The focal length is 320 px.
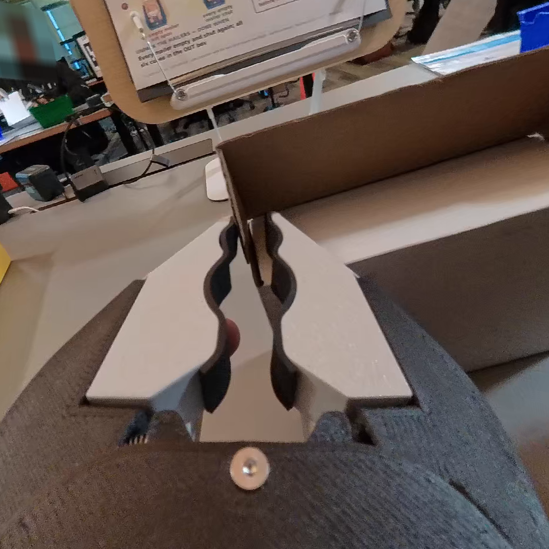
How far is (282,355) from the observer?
0.244ft

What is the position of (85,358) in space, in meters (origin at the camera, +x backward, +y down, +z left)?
(-0.071, 0.018, 0.042)

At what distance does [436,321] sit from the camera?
15.5 cm

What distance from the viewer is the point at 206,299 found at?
87 millimetres

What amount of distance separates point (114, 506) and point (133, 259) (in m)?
0.357

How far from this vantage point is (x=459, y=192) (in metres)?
0.140

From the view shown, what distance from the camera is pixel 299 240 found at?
113 mm

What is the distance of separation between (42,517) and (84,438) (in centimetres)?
1.3

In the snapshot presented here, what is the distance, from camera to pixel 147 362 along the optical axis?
71 mm

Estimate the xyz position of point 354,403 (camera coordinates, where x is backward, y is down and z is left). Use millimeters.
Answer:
(-67, 25, -15)

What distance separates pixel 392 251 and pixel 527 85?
9.0 centimetres

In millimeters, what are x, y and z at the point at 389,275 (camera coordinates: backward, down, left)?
(-132, -1, -45)

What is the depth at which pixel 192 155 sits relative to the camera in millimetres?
600

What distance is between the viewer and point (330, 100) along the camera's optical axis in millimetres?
646

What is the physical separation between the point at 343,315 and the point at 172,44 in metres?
0.364

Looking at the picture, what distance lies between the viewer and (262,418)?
20.2cm

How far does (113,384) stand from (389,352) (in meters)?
0.060
